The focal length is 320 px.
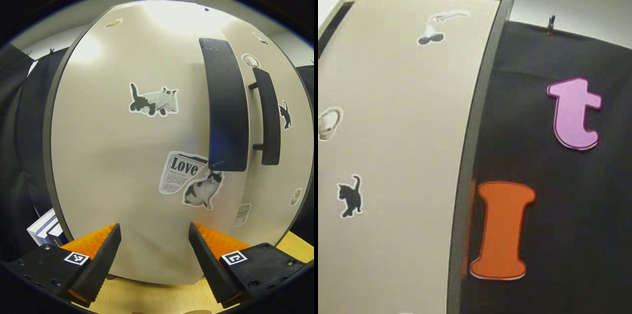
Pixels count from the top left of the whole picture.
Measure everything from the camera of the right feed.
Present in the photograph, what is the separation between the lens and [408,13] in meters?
0.463

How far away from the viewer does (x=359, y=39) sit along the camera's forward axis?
1.453ft

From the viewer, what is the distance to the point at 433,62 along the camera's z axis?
43.6 centimetres

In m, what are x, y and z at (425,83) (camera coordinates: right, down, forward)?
(-0.071, -0.117, 0.427)

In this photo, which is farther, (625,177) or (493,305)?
(625,177)

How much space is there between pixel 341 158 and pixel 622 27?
1523 millimetres

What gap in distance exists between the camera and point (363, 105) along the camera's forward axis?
411 mm

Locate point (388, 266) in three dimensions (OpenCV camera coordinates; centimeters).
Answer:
(-11.3, 14.6, 36.5)

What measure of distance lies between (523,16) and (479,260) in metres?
1.161

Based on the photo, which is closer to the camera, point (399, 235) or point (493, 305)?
point (399, 235)

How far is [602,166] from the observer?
3.193 feet

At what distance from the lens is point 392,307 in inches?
13.90

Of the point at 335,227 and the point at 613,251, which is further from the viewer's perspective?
the point at 613,251

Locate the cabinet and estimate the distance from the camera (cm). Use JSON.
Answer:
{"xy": [384, 216], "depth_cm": 37.9}

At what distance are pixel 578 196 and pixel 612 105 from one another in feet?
1.367

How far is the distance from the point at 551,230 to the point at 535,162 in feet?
0.798

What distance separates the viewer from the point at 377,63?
43.1 cm

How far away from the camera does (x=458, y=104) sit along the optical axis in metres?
0.423
